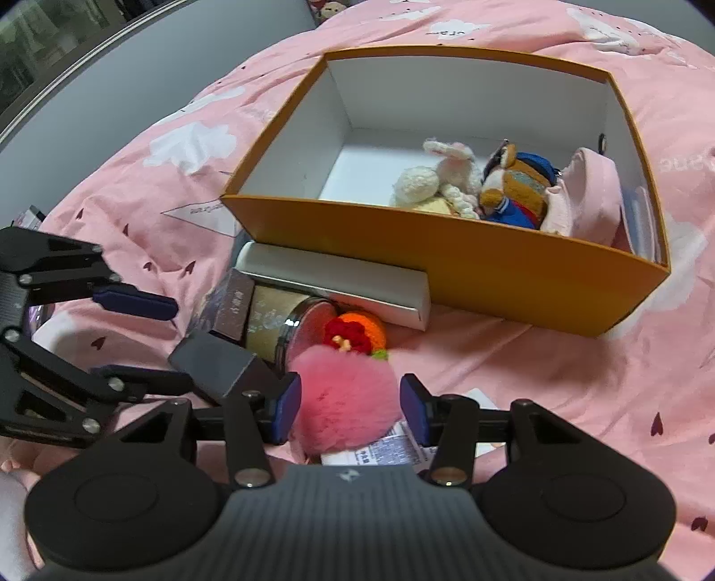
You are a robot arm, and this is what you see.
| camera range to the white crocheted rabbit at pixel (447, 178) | 9 inches |
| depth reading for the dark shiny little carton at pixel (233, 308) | 10 inches |
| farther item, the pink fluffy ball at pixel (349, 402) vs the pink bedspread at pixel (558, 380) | the pink bedspread |
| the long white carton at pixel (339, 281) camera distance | 9 inches |
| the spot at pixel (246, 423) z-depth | 3 inches |
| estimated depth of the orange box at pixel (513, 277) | 8 inches |
